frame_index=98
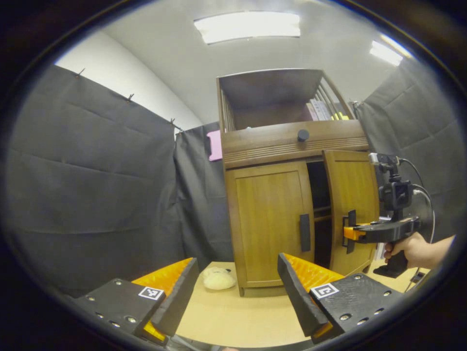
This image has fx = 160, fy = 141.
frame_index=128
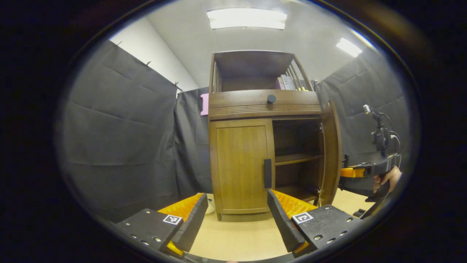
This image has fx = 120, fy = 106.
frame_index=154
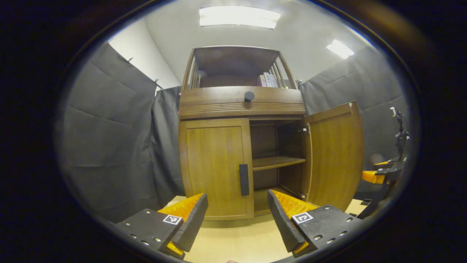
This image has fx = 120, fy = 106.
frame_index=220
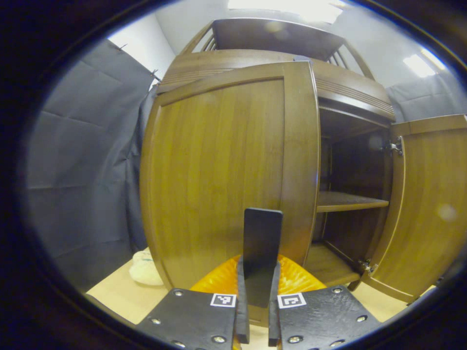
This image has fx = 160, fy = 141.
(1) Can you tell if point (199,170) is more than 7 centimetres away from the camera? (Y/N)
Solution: Y
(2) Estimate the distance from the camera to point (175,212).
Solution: It's about 18.0 centimetres away.
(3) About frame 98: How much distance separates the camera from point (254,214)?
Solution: Depth: 28.1 centimetres.
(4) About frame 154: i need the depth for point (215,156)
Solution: Approximately 29.1 centimetres.
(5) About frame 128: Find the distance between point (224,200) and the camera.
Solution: It's about 28.0 centimetres away.
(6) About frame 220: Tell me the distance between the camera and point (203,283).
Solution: It's roughly 8.2 centimetres from the lens.
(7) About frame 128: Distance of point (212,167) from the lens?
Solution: Point (212,167) sits about 29.1 centimetres away.
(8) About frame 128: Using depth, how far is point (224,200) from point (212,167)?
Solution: Roughly 11.6 centimetres.
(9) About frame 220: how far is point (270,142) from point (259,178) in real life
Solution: Roughly 3.8 centimetres.
